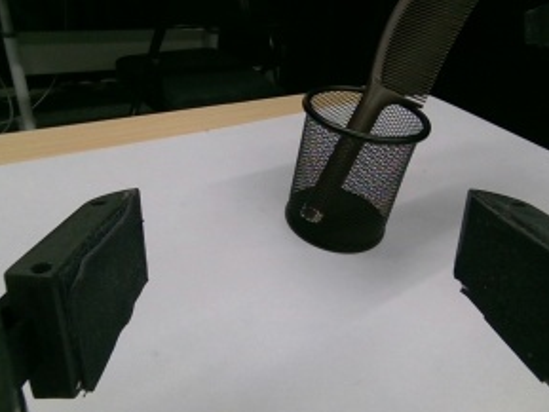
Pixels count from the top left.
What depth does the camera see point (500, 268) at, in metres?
0.089 metres
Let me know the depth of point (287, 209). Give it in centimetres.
33.1 centimetres
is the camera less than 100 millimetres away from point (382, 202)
No
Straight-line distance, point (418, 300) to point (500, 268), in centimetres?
20.3 centimetres
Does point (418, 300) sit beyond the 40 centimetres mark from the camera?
No
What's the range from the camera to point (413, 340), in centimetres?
25.1 centimetres
